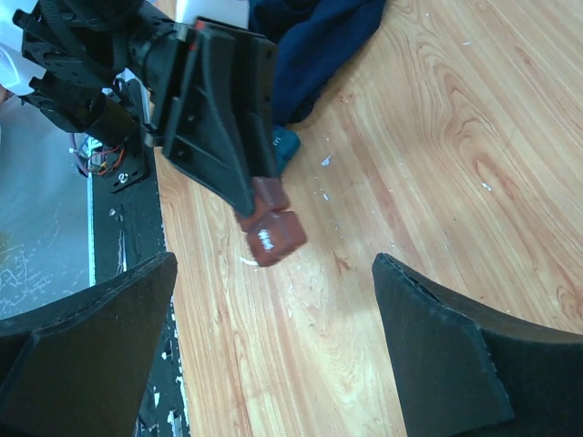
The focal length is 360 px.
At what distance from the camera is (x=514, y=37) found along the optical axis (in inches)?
13.86

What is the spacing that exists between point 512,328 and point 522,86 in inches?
13.68

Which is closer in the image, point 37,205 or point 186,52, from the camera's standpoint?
point 186,52

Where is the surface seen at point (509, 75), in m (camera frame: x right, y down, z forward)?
(0.215, -0.138, 0.341)

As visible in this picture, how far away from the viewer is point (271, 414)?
327 millimetres

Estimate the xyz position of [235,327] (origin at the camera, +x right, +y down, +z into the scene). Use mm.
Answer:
(-56, 116, 370)

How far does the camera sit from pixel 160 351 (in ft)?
1.303

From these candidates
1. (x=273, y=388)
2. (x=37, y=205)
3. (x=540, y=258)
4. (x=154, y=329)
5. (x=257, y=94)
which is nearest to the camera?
(x=154, y=329)

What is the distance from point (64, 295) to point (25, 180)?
271 millimetres

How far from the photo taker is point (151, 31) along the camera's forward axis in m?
0.265

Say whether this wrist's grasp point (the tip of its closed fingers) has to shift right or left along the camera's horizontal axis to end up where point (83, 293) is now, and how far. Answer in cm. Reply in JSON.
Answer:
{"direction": "left", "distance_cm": 5.2}

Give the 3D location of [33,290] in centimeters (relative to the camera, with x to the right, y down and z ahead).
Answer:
(-37.5, 10.9, 51.5)

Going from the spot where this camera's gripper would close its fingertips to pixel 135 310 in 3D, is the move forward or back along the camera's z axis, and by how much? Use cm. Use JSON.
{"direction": "back", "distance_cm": 3.7}

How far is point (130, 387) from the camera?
0.358ft

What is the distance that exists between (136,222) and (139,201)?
30 millimetres

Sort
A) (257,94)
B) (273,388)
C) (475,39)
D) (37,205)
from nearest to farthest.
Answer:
(257,94)
(273,388)
(475,39)
(37,205)

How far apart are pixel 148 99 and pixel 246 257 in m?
0.333

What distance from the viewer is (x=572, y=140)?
11.86 inches

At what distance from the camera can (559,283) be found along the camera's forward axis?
0.273 m

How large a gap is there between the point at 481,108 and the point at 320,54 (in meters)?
0.180

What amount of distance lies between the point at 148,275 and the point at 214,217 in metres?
0.310

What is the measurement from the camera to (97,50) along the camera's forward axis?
0.292 meters

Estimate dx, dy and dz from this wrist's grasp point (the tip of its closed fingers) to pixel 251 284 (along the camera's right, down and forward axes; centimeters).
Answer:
(-3.3, 5.3, 23.0)

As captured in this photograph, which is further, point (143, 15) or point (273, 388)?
point (273, 388)

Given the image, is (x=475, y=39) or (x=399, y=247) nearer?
(x=399, y=247)

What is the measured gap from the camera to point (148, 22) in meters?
0.268

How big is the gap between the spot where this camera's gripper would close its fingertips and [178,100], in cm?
15.3
